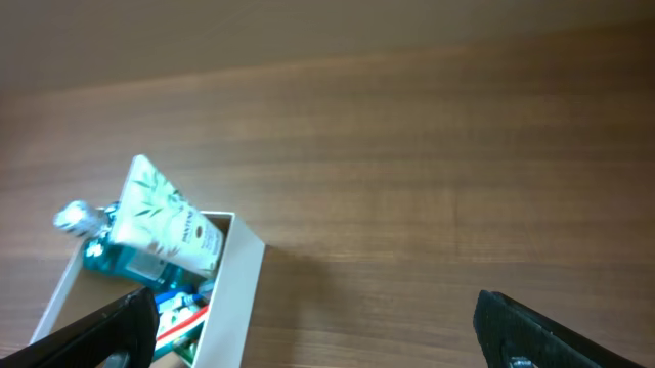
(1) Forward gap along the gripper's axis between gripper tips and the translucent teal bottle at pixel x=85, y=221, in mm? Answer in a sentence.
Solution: Along where the gripper points, the separation between its tips and the translucent teal bottle at pixel x=85, y=221 is 190 millimeters.
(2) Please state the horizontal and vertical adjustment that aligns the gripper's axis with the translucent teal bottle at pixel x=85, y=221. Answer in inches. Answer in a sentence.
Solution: To line the gripper up with the translucent teal bottle at pixel x=85, y=221 in its own frame, it should move 8.8 inches to the left and 3.5 inches down.
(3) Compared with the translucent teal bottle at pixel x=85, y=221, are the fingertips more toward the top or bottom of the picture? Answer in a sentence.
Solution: The fingertips are closer to the bottom edge than the translucent teal bottle at pixel x=85, y=221.
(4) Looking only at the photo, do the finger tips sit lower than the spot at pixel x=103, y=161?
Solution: Yes.
